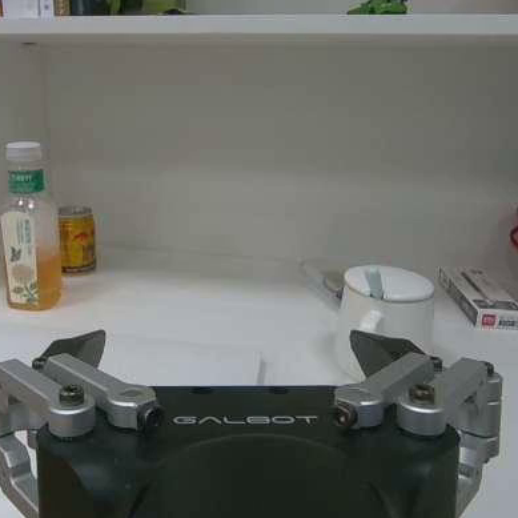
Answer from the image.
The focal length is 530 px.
How much is the width of the green-capped bottle? Answer: Roughly 6.8cm.
Tell me the actual length of the green-capped bottle. Answer: Around 20.6cm, longest side.
Which object has the greater depth, the white mug or the small can? Answer: I think the small can.
